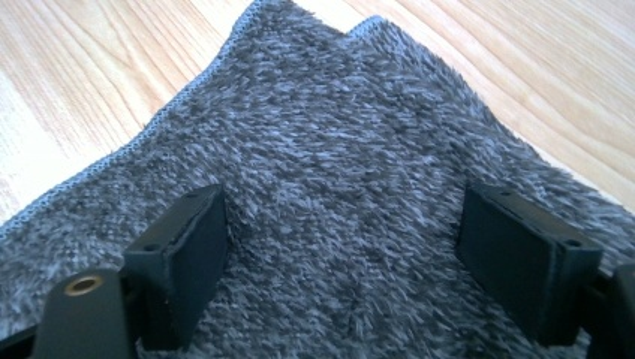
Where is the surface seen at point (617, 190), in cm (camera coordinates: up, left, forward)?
(-0.5, -11.9, 12.8)

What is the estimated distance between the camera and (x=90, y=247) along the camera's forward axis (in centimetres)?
8.9

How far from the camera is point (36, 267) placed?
0.284ft

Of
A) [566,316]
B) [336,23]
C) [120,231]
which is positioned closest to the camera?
[566,316]

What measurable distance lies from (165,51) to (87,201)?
0.073 metres

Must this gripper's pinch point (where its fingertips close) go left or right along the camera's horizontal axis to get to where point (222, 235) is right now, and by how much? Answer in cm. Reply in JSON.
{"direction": "left", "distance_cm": 3.5}

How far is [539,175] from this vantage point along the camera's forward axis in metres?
0.102

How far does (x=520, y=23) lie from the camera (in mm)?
155

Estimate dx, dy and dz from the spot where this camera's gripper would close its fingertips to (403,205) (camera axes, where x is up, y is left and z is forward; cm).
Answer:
(-0.1, -1.7, -1.4)

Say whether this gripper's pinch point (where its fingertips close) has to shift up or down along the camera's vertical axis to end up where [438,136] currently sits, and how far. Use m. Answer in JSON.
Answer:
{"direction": "up", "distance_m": 0.021}

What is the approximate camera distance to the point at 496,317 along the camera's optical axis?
0.088 m

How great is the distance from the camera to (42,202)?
3.59 inches

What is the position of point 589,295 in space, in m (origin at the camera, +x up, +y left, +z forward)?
(-0.022, -0.051, 0.061)

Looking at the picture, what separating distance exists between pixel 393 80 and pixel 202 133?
6.9 cm

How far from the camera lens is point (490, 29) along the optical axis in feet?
0.500

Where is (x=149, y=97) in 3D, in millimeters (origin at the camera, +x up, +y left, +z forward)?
(32, 66, 127)

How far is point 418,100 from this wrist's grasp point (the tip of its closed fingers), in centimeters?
4.3

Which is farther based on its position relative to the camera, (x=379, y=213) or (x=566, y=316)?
(x=379, y=213)

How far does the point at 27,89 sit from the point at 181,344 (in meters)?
0.124

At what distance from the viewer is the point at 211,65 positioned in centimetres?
11.9

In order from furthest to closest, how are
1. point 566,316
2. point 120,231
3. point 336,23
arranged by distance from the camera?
point 336,23 → point 120,231 → point 566,316

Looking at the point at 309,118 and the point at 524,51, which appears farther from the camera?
the point at 524,51

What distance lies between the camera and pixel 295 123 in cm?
11.0

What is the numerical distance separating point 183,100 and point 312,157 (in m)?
0.048

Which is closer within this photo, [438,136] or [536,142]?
[438,136]

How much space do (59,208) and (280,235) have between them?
0.063 meters

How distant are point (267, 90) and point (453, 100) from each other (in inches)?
2.60
